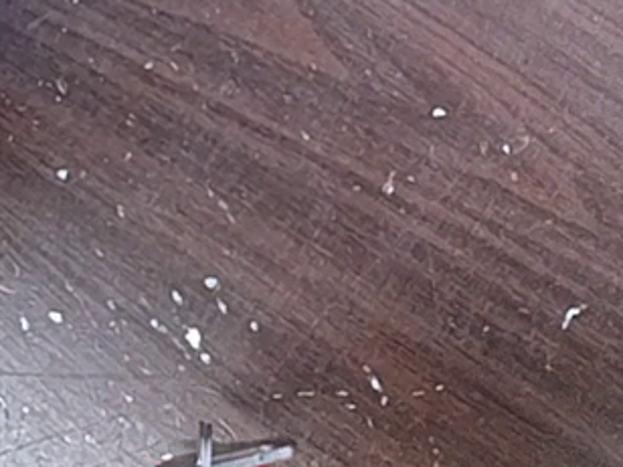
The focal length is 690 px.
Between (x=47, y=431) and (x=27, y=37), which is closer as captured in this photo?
(x=47, y=431)

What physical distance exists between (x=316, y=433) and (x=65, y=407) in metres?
0.069

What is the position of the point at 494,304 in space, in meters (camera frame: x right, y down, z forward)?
(0.049, 0.019, 0.180)

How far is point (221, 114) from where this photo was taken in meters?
0.191

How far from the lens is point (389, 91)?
0.625ft

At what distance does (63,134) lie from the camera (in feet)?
0.629

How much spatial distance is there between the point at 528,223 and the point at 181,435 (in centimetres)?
10.9

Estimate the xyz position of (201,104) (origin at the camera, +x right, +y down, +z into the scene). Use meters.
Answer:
(-0.031, -0.037, 0.192)

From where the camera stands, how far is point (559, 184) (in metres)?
0.185

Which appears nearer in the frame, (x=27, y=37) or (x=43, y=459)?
(x=43, y=459)

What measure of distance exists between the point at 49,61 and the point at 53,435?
0.113 m

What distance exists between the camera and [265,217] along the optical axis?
18.6cm

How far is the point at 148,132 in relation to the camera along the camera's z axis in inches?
7.52

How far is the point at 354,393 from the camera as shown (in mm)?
178

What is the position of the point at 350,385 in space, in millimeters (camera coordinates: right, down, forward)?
(11, 40, 178)

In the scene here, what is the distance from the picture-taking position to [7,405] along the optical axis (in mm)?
179

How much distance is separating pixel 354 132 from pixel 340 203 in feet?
0.067

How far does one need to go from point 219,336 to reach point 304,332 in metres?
0.023

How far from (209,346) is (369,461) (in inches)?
2.07

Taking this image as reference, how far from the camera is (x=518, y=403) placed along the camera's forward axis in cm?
17.6
